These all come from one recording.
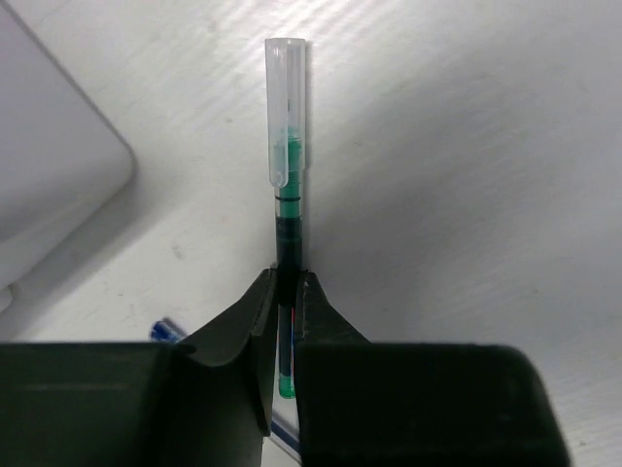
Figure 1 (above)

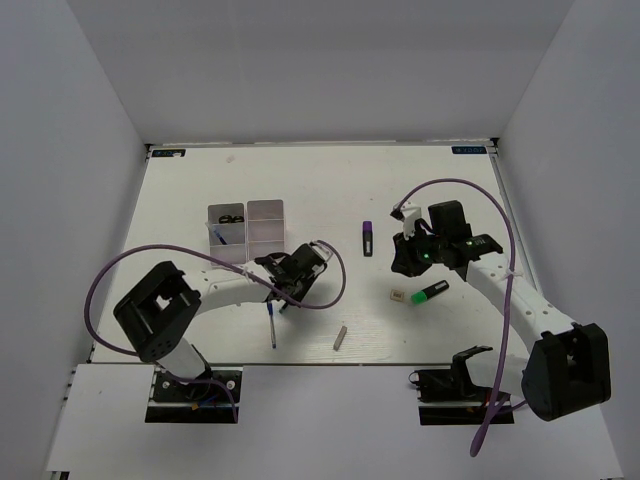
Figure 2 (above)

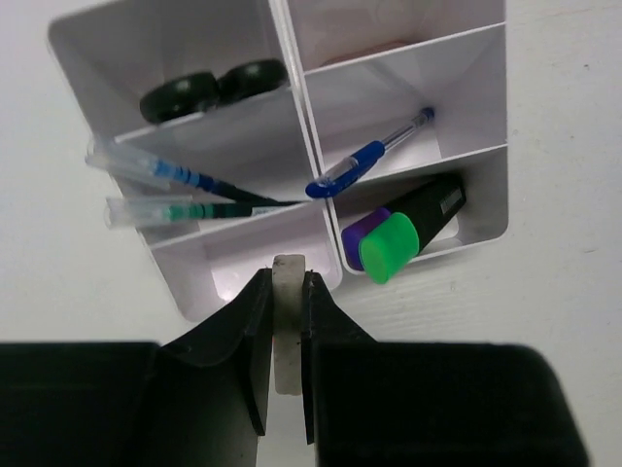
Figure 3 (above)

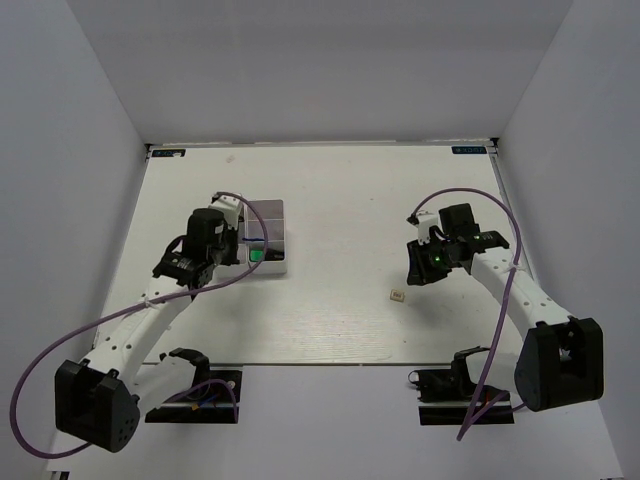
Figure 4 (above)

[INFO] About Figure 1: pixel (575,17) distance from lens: 10.5 cm
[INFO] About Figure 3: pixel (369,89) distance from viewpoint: 20.6 cm
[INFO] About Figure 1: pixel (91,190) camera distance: 11.9 cm
